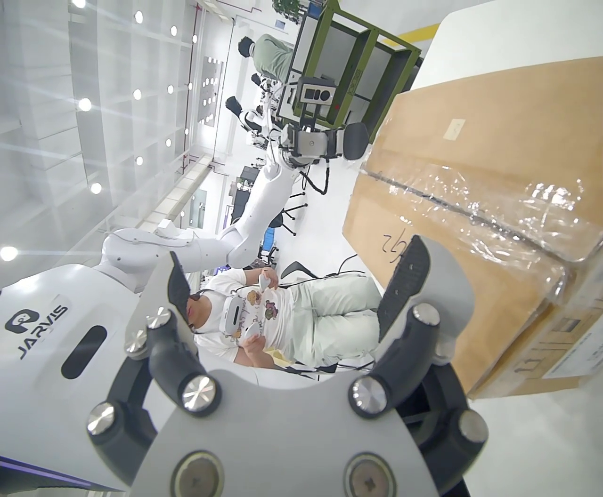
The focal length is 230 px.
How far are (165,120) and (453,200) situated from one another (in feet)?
21.619

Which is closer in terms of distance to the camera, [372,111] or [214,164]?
[372,111]

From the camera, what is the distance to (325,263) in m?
2.298

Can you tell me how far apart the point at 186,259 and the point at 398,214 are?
47.9 centimetres

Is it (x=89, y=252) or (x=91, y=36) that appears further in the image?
(x=89, y=252)

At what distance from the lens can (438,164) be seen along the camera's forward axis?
22.5 centimetres

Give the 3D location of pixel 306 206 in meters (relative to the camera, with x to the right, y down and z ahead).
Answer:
(0.161, -0.474, 3.376)

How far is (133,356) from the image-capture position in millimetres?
71

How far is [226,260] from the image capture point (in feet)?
2.114

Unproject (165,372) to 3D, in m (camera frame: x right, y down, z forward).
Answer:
(-0.038, 0.039, 0.063)

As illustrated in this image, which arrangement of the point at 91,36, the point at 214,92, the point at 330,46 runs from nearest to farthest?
the point at 330,46 → the point at 91,36 → the point at 214,92

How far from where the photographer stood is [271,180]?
1.758ft

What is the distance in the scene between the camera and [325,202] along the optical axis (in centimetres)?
272.5

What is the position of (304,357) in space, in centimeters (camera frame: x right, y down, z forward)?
(3.5, 48.3, 90.1)

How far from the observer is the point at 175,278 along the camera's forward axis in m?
0.101

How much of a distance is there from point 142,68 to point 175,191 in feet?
8.755

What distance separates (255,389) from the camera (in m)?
0.061

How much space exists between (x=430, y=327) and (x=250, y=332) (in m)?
0.916

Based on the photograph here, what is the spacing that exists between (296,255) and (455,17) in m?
2.965

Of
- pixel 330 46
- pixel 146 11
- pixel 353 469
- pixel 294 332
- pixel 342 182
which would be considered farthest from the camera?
pixel 146 11

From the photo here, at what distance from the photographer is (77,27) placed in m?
2.906

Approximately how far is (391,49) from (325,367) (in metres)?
1.884

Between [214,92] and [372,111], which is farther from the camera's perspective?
[214,92]
